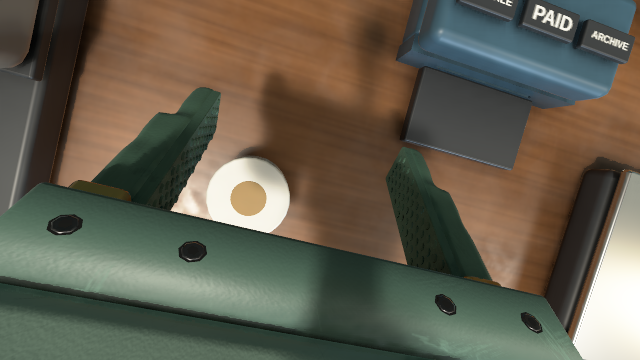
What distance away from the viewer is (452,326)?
6.3 cm

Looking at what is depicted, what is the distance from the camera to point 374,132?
0.869 ft

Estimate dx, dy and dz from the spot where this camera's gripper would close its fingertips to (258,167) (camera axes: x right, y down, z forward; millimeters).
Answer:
(-37, 11, 68)

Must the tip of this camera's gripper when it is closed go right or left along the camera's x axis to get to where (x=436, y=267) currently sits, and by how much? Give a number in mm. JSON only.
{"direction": "right", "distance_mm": 41}

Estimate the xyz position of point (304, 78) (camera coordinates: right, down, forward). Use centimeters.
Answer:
(-1.2, -7.8, 25.2)

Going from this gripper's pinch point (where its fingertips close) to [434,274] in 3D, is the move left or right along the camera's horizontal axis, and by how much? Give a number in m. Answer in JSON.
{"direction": "right", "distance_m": 0.030}

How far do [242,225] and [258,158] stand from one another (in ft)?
0.154

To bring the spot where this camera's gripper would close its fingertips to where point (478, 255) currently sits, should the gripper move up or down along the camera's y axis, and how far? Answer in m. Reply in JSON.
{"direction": "down", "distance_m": 0.043}

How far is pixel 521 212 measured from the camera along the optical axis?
292mm

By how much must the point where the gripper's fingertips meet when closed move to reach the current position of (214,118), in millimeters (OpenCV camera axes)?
(-39, -6, -16)

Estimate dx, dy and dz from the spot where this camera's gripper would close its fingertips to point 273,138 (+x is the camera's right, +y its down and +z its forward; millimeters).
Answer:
(-32, -13, 102)

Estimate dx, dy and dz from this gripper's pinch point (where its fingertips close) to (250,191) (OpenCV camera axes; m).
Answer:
(-0.042, 0.027, 0.069)

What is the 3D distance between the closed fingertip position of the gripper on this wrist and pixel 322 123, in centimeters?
11.0

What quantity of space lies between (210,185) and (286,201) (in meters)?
0.051

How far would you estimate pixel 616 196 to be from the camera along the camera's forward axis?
0.260m

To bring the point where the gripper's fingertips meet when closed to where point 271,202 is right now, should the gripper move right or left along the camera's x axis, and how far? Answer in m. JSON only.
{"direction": "left", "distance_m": 0.029}

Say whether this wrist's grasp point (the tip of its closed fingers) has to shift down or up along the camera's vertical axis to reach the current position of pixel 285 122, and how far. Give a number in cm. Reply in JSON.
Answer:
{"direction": "up", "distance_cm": 2.5}

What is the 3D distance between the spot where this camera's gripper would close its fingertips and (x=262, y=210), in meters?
0.089

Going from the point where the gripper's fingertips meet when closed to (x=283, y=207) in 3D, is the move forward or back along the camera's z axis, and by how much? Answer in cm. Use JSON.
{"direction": "forward", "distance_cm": 7.4}

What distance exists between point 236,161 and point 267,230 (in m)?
0.051
